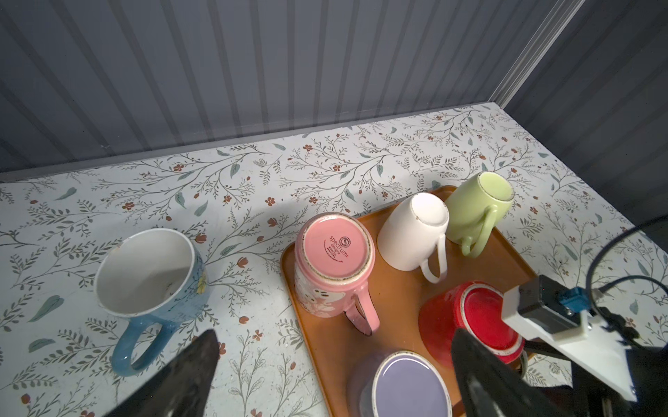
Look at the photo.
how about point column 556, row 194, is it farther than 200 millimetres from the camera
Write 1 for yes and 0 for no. 1
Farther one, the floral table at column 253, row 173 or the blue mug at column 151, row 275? The floral table, I'd say.
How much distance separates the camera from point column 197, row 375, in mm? 82 millimetres or so.
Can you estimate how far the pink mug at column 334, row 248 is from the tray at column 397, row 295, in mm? Roughly 158 millimetres in a straight line.
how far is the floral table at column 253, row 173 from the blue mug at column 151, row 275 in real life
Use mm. About 213 millimetres, straight-line.
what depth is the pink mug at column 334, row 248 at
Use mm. I'd say 244 millimetres.
